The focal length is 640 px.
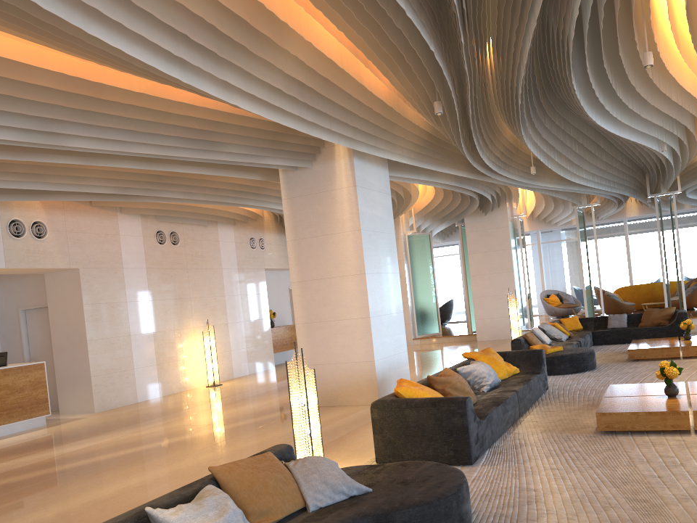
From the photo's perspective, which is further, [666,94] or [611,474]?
[666,94]

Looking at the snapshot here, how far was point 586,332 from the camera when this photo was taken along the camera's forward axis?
526 inches

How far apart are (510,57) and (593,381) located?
474 cm

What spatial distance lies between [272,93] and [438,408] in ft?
11.8

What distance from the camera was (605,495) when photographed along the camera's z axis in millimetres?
4160

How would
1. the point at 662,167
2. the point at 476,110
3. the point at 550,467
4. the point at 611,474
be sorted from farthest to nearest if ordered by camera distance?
the point at 662,167, the point at 476,110, the point at 550,467, the point at 611,474

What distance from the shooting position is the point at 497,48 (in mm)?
7028

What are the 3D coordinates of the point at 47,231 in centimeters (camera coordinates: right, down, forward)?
(-510, -49, 1124)

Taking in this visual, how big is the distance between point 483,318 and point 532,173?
6948 millimetres

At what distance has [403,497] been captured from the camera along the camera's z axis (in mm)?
3623

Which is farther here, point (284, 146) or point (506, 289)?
point (506, 289)

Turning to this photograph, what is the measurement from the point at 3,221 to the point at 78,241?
141 cm

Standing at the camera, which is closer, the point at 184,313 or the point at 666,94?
the point at 666,94

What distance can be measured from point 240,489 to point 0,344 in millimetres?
11359

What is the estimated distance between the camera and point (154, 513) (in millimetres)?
2951

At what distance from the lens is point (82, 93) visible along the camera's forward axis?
21.9 ft

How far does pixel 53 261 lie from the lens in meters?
11.3

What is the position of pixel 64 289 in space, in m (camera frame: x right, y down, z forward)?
(-5.12, 0.51, 11.87)

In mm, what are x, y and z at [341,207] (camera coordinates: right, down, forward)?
(-89, -774, 9311)

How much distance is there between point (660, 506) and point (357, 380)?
5.62 metres

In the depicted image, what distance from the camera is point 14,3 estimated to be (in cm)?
430

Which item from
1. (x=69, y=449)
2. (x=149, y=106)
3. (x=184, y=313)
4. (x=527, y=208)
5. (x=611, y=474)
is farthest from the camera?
(x=527, y=208)

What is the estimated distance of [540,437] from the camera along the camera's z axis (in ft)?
19.6
